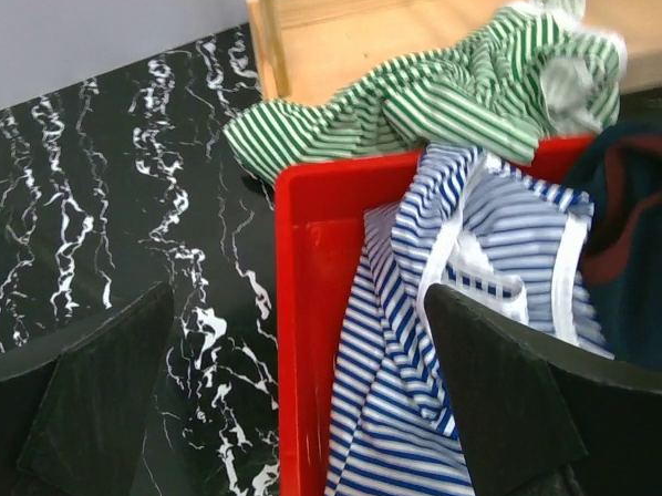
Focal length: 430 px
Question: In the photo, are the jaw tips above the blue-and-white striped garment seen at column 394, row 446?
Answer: yes

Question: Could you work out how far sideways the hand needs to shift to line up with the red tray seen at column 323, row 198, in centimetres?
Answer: right: 1.4

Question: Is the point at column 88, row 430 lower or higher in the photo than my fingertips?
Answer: lower

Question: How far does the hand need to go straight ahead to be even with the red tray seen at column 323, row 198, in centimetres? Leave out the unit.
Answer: 21.2

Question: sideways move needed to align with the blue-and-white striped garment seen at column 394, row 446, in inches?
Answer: right: 2.4

